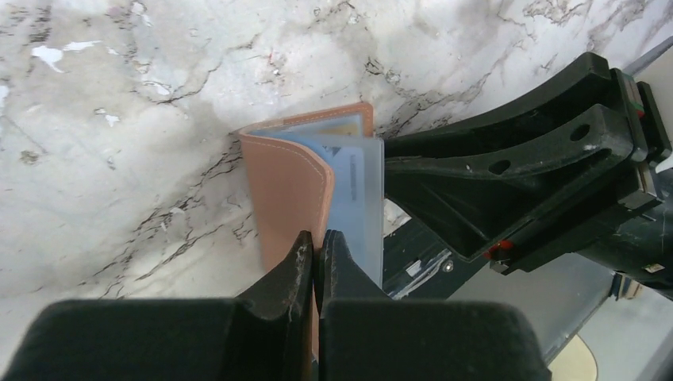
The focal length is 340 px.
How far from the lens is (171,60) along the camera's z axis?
142mm

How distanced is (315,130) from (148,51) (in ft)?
0.279

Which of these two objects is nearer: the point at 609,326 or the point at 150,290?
the point at 150,290

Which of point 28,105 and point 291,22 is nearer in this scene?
point 28,105

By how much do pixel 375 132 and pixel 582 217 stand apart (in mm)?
120

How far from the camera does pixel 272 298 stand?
0.077 metres

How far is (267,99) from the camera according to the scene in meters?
0.171

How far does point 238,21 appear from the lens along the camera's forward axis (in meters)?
0.151

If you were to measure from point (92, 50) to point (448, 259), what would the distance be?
296 millimetres

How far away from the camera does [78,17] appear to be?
121 mm

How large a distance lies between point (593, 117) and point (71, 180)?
206 mm

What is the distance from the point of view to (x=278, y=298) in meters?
0.077

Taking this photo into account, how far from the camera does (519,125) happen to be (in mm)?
171

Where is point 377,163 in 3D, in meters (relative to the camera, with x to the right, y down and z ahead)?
(0.020, -0.016, 0.180)

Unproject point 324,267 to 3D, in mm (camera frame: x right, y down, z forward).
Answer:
(-4, 21, 102)

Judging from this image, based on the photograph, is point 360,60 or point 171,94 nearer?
point 171,94

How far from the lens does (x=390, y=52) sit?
20.3cm
